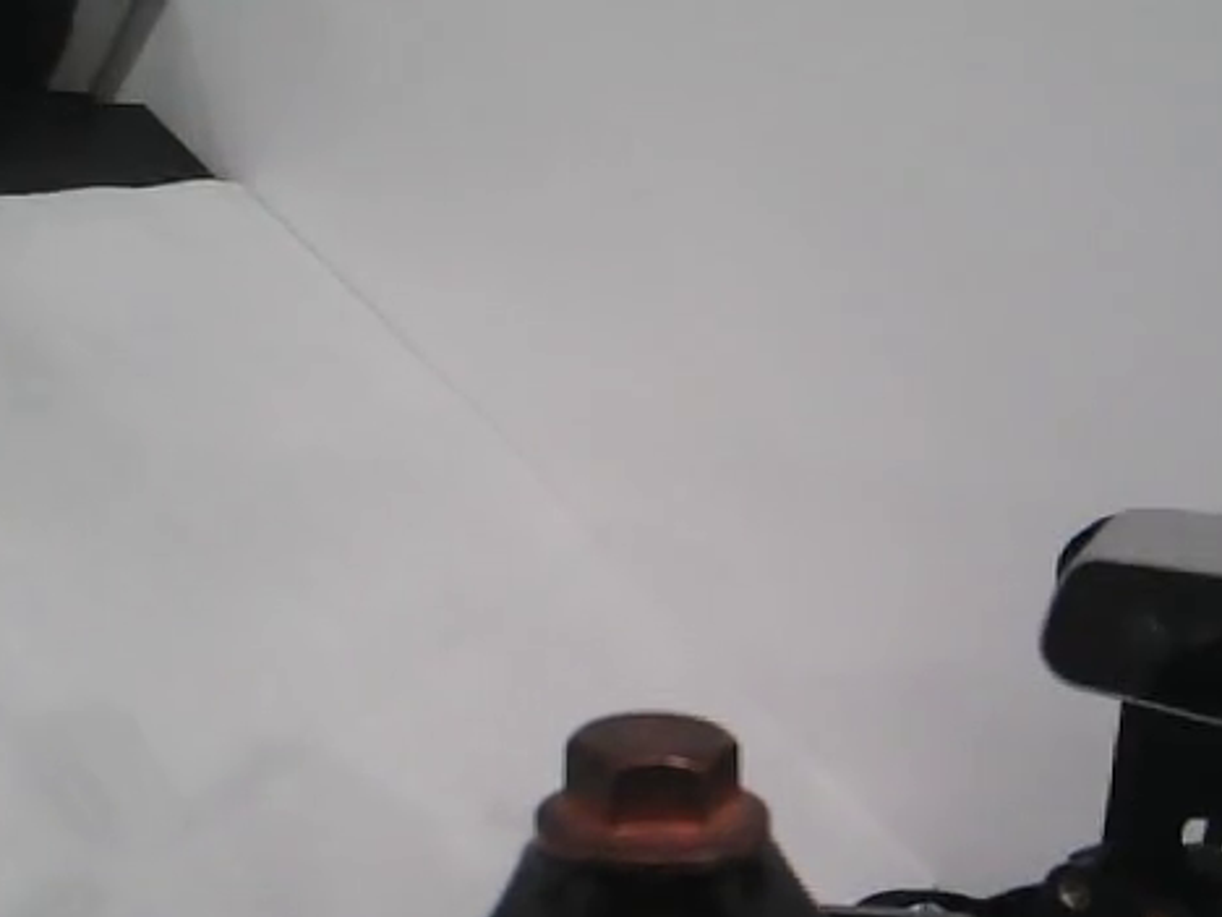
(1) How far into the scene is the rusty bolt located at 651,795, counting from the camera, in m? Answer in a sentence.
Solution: From where the picture was taken, the rusty bolt located at 651,795 is about 0.107 metres away.
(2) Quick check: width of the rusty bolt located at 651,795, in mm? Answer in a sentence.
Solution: A grasp on the rusty bolt located at 651,795 requires a jaw opening of about 16 millimetres.
